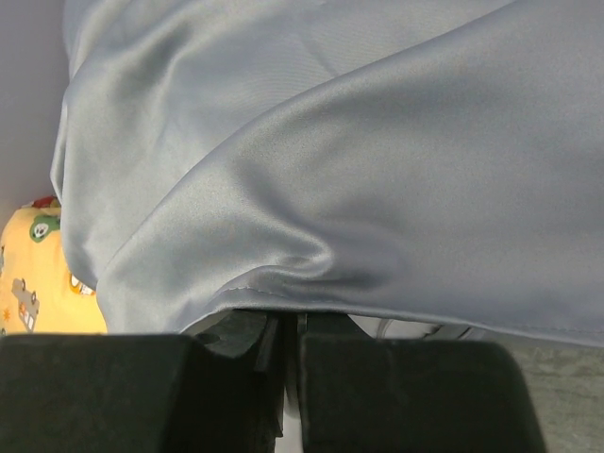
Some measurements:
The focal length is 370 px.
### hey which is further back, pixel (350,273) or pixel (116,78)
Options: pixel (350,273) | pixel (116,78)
pixel (116,78)

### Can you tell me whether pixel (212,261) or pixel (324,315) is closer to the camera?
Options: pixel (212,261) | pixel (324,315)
pixel (324,315)

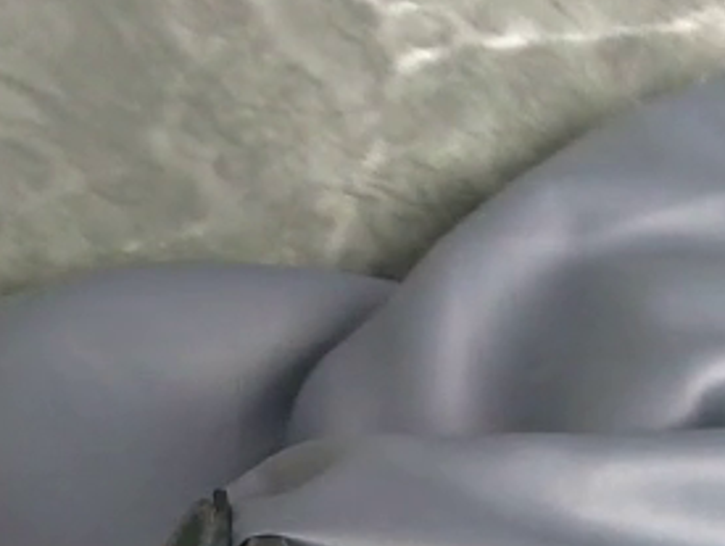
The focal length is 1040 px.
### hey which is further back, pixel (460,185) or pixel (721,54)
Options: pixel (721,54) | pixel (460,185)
pixel (721,54)

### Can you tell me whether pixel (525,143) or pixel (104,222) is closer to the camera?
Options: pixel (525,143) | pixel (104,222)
pixel (104,222)

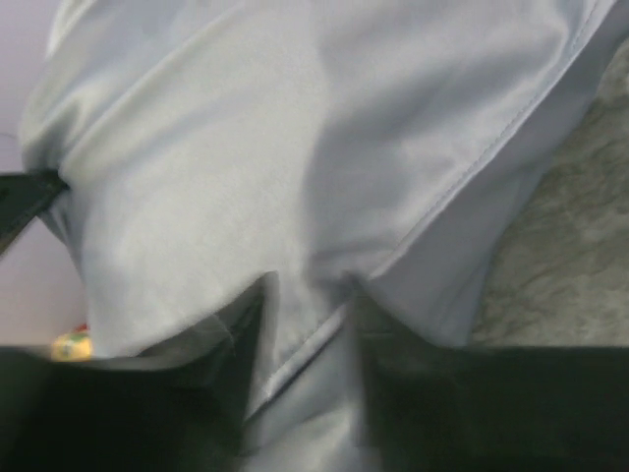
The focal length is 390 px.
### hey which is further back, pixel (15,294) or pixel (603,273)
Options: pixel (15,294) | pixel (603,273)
pixel (15,294)

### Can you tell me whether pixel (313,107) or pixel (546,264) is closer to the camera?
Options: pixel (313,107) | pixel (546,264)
pixel (313,107)

